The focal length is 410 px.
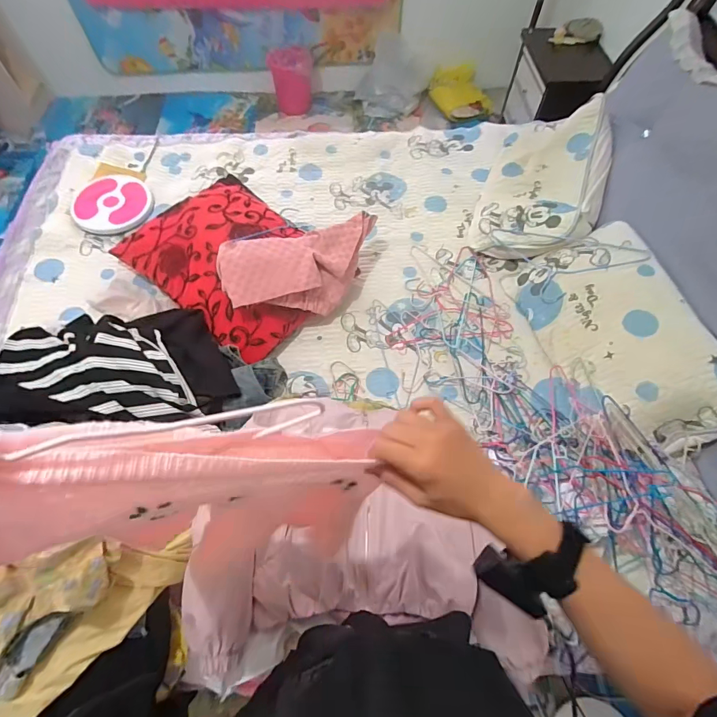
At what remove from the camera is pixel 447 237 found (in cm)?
135.5

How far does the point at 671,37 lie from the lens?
49.70 inches

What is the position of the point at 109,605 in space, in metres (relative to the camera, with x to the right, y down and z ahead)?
(-0.404, 0.401, 0.658)

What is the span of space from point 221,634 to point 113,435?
604mm

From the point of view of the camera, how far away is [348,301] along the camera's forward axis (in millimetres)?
1234

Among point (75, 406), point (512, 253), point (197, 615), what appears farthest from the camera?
point (512, 253)

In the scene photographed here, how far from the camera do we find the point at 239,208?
3.890 ft

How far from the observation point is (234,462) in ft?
1.01

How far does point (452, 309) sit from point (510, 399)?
0.32 meters

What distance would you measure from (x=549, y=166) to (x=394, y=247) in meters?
0.61

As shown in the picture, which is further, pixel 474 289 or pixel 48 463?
pixel 474 289

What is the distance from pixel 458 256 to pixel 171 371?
932 mm

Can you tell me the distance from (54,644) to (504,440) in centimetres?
95.2

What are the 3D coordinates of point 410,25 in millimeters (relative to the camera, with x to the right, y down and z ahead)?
(272, -1749, 2129)

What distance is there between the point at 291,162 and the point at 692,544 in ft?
5.21

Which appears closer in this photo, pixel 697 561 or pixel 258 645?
pixel 258 645

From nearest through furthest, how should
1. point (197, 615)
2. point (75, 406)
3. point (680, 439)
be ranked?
point (197, 615), point (75, 406), point (680, 439)

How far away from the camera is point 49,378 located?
2.708 ft

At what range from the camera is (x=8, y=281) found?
3.912 feet

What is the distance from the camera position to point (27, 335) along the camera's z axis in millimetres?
892

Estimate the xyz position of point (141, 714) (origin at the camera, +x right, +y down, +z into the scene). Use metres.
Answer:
(-0.382, 0.625, 0.711)

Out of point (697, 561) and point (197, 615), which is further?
point (697, 561)

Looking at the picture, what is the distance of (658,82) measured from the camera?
1291 millimetres
